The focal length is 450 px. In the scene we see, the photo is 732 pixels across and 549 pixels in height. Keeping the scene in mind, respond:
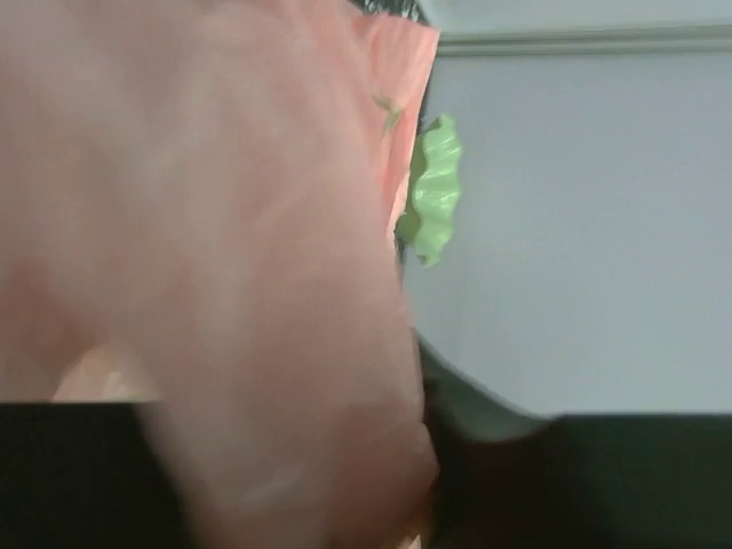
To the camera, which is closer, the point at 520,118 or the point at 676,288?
the point at 676,288

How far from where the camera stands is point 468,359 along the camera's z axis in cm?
80.6

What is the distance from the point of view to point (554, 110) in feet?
2.44

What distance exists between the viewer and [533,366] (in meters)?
0.77

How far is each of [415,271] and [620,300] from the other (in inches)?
13.56

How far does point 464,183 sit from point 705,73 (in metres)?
0.39

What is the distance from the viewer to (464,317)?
0.81 metres

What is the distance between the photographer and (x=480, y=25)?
0.74 metres

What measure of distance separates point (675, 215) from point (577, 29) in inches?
13.16

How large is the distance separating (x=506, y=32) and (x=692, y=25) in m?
0.27

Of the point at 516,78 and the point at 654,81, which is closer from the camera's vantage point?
the point at 654,81

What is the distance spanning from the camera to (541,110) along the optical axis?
75.2 cm

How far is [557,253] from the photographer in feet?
2.45

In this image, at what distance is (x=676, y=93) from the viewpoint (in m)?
0.68

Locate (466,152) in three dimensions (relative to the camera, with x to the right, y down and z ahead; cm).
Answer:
(17.7, -22.7, 80.0)

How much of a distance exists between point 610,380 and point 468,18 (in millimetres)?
636

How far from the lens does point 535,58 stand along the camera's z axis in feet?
2.47

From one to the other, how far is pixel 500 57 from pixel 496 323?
466mm

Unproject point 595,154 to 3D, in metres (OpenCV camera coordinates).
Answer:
(0.372, -0.203, 0.724)

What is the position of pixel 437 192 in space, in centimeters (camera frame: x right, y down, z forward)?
(12.1, -14.9, 77.3)
